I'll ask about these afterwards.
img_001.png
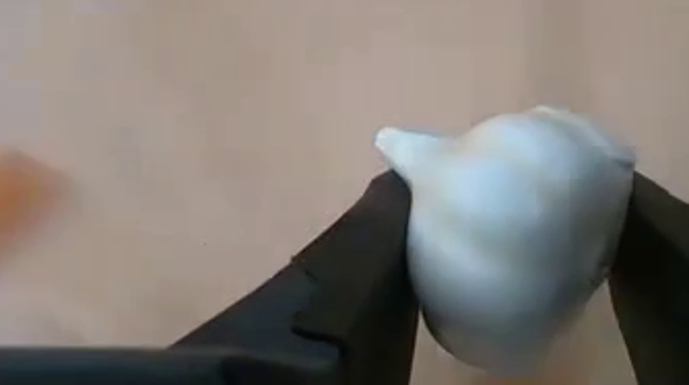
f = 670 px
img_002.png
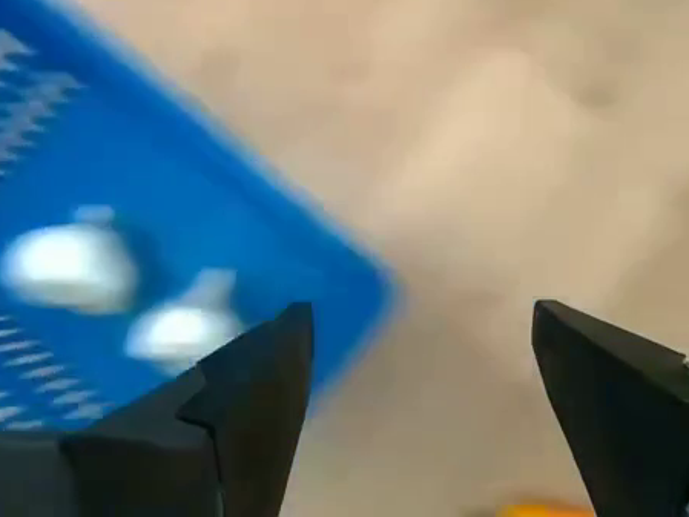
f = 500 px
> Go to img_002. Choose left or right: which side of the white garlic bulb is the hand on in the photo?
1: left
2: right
2
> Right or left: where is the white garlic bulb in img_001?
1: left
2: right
2
